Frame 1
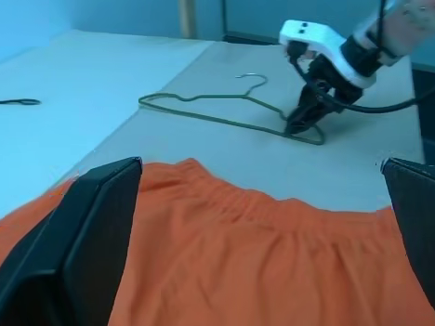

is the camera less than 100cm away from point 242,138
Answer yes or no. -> yes
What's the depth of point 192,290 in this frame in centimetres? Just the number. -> 26.3
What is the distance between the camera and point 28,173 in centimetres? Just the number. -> 42.9
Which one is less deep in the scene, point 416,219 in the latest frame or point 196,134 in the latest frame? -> point 416,219 in the latest frame
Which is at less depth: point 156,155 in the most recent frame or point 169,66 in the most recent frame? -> point 156,155 in the most recent frame
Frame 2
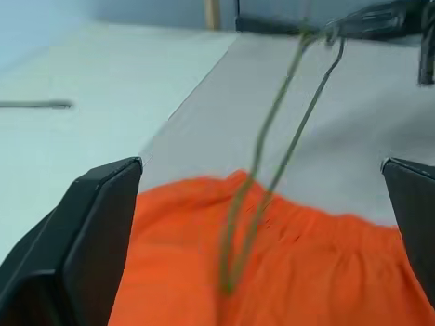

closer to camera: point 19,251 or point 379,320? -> point 19,251
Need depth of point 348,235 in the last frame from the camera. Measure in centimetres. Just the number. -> 32.5
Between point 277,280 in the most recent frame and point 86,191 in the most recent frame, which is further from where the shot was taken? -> point 277,280 in the most recent frame
